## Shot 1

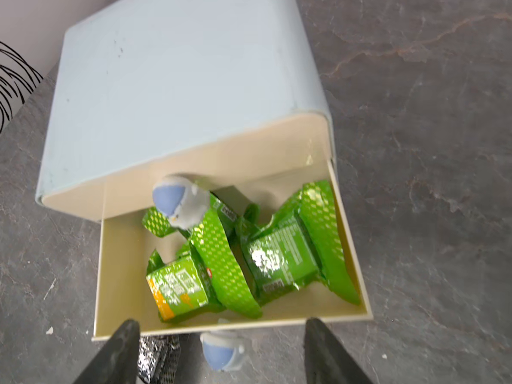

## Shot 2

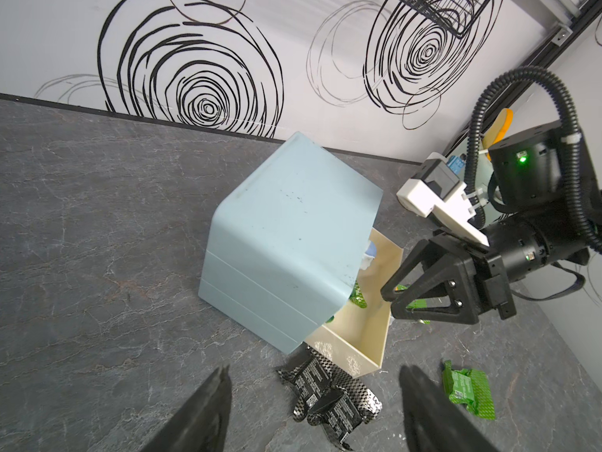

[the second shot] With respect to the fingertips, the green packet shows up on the right side of the frame.
